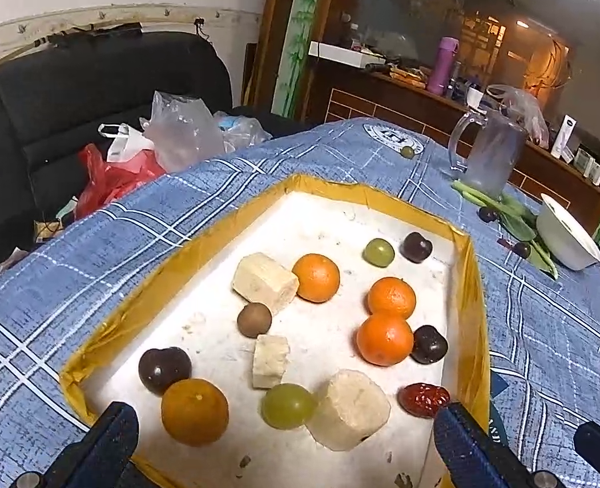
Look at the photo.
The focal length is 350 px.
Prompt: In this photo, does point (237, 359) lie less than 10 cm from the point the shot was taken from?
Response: No.

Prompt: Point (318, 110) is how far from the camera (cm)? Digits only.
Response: 136.4

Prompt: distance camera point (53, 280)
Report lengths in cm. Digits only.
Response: 19.4

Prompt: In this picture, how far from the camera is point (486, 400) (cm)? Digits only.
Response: 15.2

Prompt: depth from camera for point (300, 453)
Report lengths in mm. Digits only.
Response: 156

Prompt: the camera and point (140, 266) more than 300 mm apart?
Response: No.

